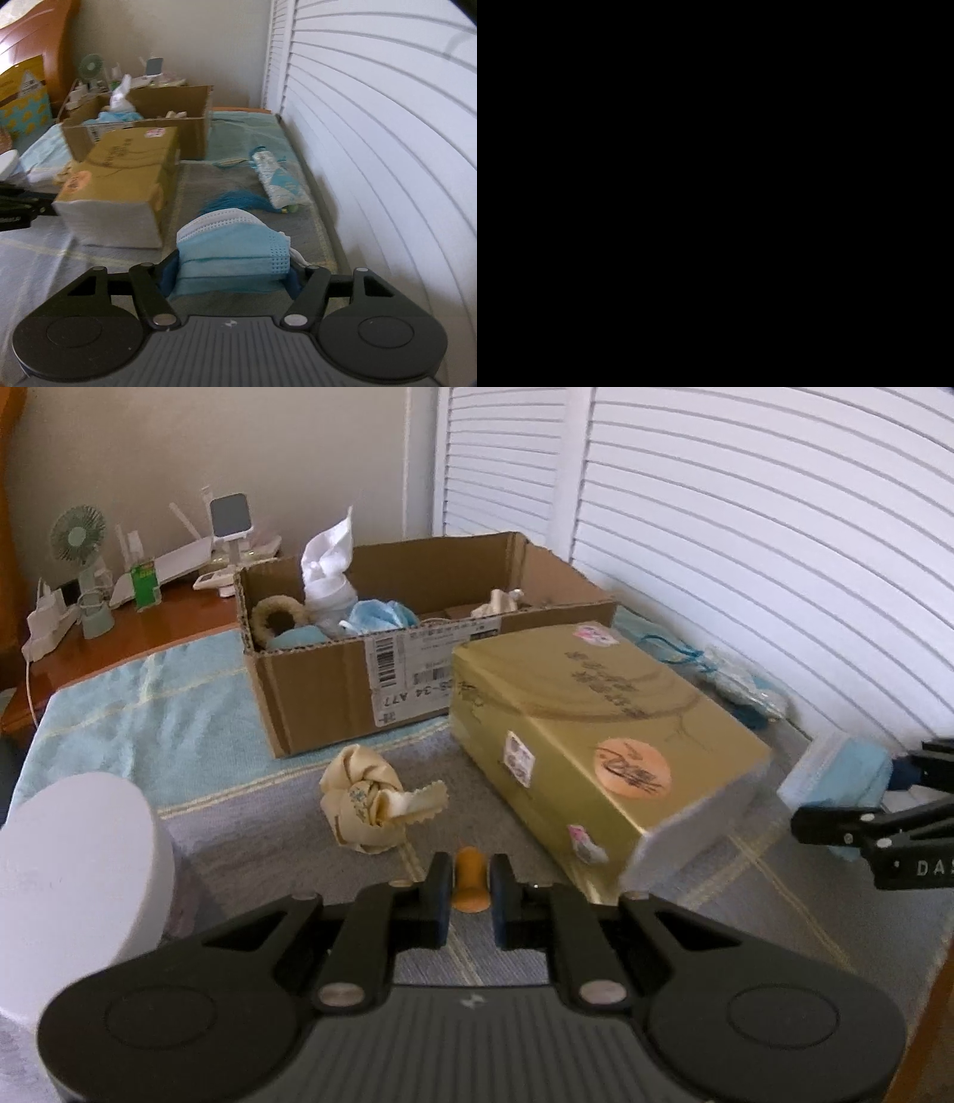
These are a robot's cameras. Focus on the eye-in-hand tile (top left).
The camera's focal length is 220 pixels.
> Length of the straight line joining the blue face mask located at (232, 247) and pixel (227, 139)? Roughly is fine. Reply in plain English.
About 25 cm.
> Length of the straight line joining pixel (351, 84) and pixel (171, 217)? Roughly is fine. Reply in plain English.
About 23 cm.
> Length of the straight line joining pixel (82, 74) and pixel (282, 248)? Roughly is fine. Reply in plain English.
About 92 cm.
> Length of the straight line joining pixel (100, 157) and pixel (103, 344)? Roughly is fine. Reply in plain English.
About 20 cm.
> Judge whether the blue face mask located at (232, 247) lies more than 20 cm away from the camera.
no
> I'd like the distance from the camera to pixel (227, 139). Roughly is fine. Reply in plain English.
Close to 33 cm.
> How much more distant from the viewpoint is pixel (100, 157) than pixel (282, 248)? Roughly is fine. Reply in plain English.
That's about 8 cm.
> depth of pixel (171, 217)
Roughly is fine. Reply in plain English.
It's 22 cm away.
